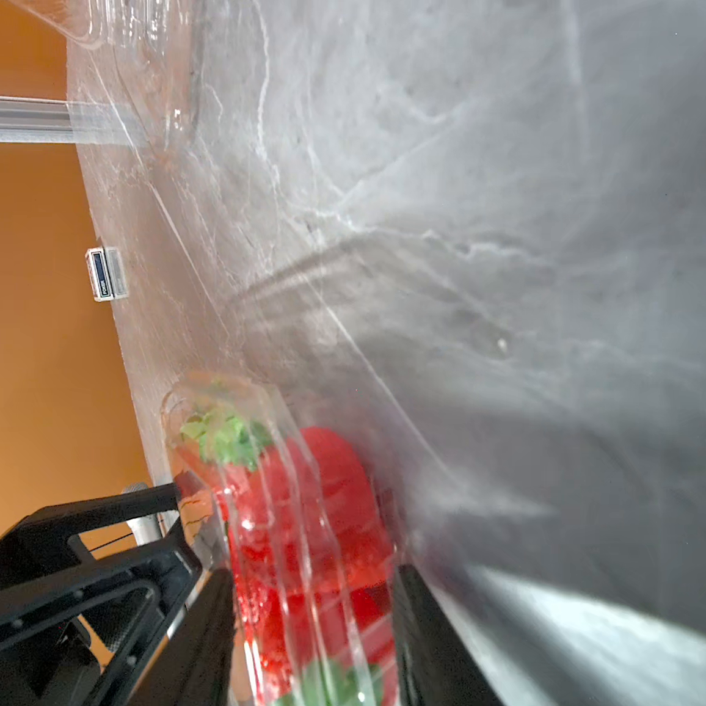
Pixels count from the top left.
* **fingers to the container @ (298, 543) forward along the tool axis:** 1.2 centimetres
